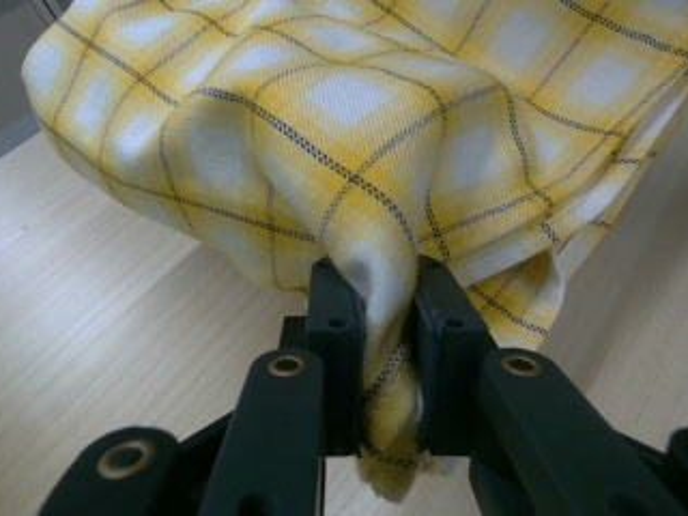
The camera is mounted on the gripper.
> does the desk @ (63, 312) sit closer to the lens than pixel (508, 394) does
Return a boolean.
false
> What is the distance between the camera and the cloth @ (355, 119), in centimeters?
8.5 cm
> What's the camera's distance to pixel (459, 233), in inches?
4.2 in
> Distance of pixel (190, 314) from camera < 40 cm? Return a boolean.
true
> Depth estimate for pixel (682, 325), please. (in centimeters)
15.2 cm
